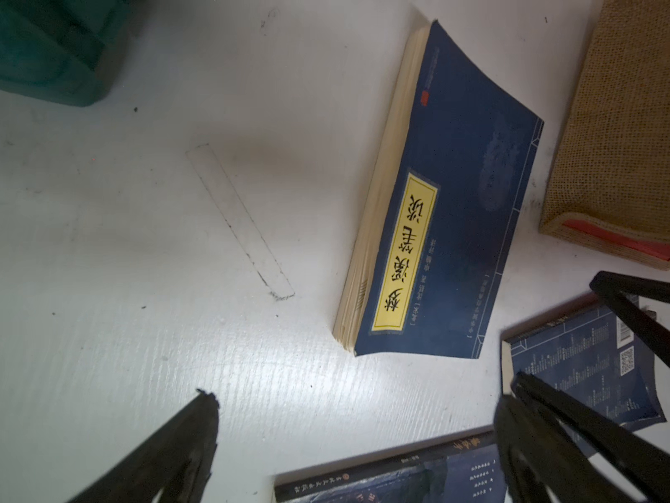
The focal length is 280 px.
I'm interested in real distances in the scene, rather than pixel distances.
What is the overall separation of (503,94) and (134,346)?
0.280 m

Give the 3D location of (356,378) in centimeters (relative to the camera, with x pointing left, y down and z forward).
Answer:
(-1.6, 8.3, 19.6)

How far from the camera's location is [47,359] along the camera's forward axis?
0.466 ft

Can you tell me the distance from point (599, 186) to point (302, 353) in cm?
24.1

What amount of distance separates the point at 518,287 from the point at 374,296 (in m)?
0.146

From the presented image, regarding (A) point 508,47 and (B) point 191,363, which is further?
(A) point 508,47

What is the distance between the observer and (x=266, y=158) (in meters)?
0.159

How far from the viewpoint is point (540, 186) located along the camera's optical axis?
0.226 m

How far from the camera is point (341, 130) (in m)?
0.170

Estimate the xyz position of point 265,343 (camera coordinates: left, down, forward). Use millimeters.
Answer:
(41, 52, 172)

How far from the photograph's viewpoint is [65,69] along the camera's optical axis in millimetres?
102

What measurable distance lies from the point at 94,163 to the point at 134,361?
0.092 m

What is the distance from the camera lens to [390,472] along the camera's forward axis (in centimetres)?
20.3

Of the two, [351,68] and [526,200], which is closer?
[351,68]

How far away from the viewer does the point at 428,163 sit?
18.3 cm

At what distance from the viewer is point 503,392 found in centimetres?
24.8

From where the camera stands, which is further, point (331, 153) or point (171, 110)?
point (331, 153)

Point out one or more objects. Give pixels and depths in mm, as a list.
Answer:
- tool case [29,47]: 90 mm
